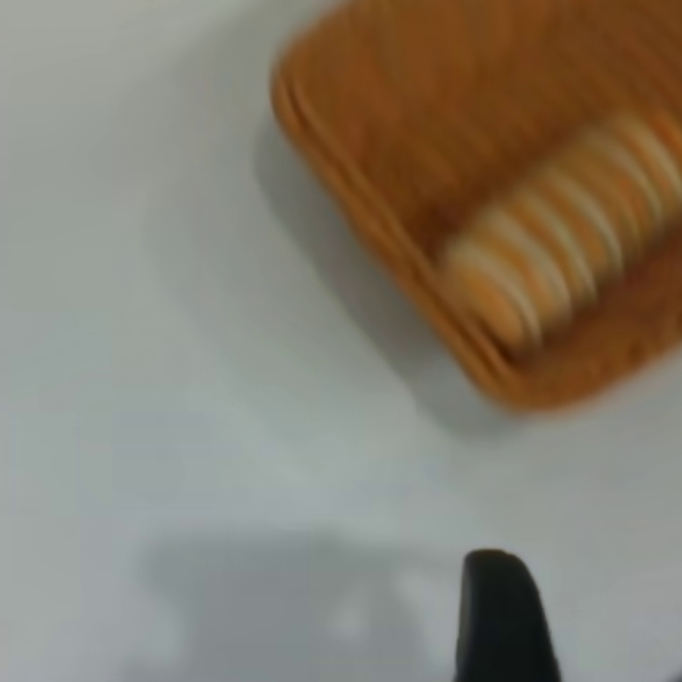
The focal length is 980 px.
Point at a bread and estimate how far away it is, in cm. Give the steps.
Position in the image: (561, 226)
Edges: (529, 171), (616, 275)
Span in the image = sqrt((616 - 529)**2 + (275 - 171)**2) = 136 px
Actual span ~ 6.3 cm
Depth = focal length * actual span / span in the image = 980 * 6.3 / 136 = 45.4 cm
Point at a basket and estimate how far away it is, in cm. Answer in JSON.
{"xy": [416, 113], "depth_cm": 49.5}
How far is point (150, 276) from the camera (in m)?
0.488
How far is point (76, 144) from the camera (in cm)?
49.6
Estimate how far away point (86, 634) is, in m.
0.461
